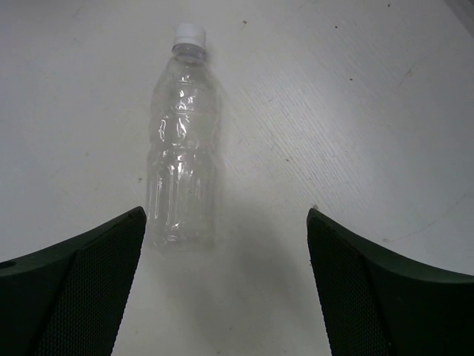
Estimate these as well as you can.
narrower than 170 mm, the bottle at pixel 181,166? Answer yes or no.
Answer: yes
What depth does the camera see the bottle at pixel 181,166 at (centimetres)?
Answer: 31.1 cm
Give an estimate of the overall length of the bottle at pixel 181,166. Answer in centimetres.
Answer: 24.1 cm
